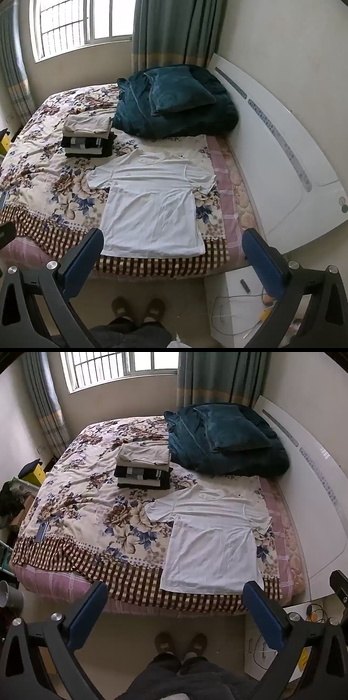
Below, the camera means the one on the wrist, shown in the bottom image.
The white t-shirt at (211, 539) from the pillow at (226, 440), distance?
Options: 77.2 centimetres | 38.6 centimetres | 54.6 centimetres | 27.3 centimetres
54.6 centimetres

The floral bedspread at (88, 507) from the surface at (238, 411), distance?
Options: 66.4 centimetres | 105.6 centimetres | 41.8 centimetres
105.6 centimetres

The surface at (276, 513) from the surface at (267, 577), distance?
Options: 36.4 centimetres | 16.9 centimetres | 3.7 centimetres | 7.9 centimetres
36.4 centimetres

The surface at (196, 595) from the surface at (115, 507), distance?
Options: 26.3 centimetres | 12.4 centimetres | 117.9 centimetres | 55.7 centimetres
55.7 centimetres

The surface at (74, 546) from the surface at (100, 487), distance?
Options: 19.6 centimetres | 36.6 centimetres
36.6 centimetres

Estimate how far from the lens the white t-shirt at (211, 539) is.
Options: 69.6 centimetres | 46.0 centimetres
69.6 centimetres

